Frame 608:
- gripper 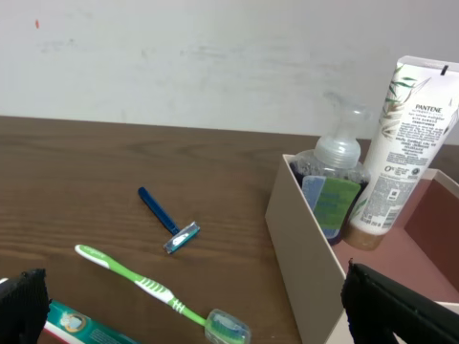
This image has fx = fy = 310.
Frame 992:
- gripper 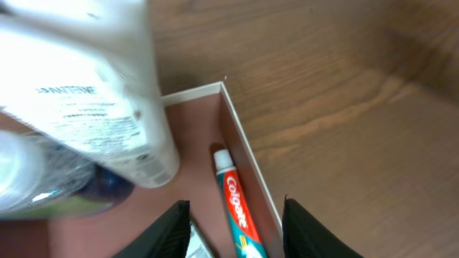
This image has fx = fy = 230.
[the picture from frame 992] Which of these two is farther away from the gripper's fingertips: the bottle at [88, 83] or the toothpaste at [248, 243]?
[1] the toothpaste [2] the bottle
[1] the toothpaste
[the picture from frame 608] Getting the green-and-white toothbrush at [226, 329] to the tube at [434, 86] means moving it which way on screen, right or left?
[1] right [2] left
[1] right
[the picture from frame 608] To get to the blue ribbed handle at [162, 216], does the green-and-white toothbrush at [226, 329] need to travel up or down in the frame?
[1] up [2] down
[1] up
